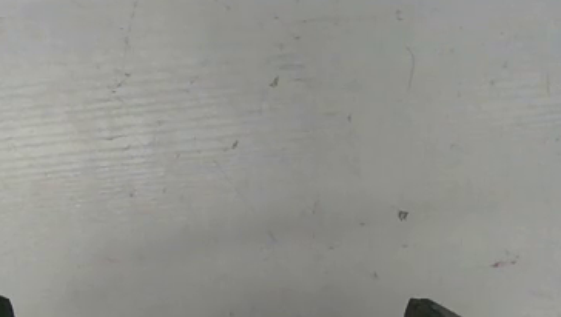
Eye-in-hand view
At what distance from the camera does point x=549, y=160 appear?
That's 33.5 centimetres.
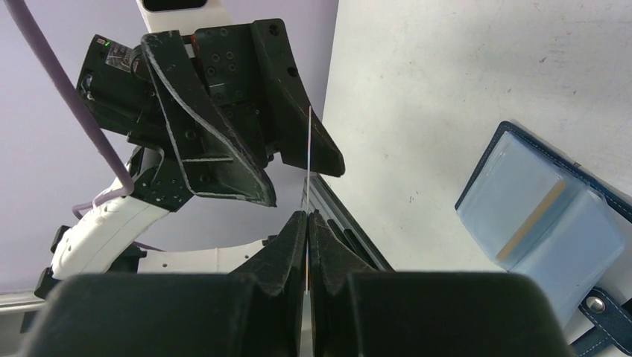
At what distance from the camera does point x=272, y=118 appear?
That's 23.3 centimetres.
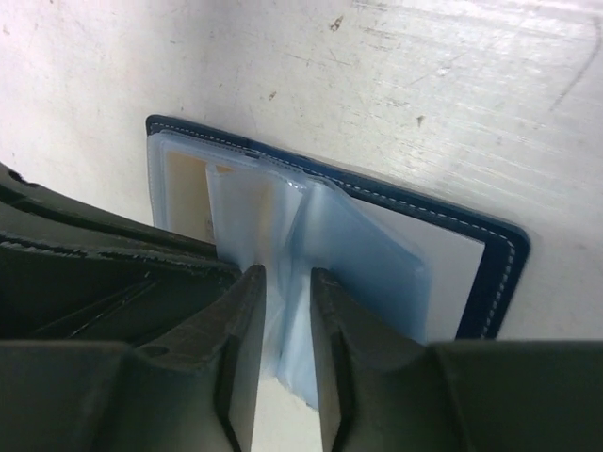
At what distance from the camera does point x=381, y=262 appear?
That's 13.5 centimetres.
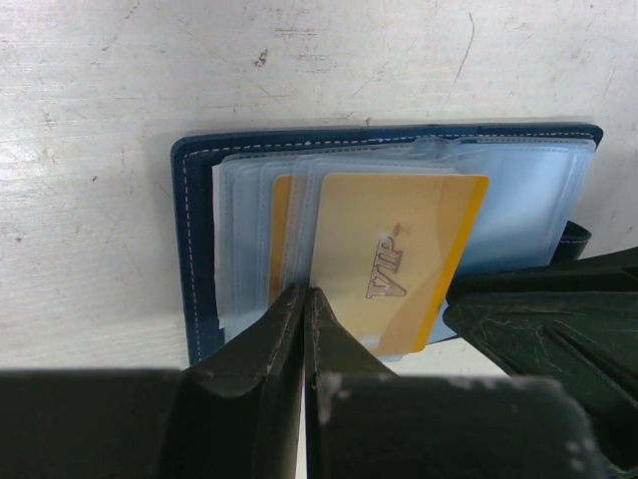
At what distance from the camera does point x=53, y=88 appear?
That's 10.3 centimetres.
